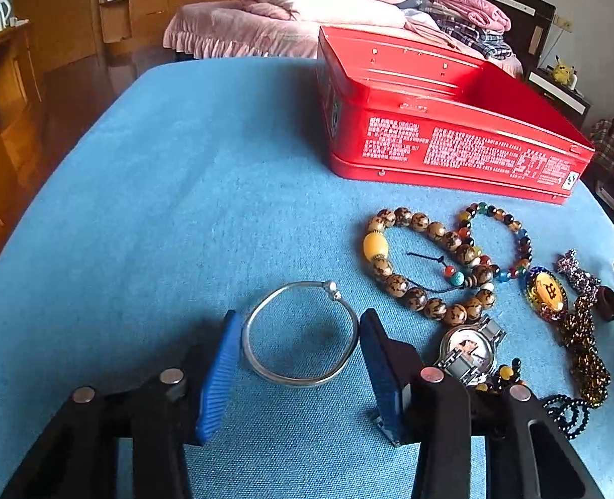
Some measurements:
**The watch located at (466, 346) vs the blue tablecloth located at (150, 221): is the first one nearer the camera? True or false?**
True

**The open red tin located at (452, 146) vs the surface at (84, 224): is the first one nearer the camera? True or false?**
False

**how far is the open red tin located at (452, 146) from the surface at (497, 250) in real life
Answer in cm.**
7.6 centimeters

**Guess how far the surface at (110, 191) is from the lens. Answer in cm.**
18.2 centimeters

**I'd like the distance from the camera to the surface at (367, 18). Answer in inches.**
39.4 inches

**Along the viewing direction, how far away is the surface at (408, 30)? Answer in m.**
1.145 meters

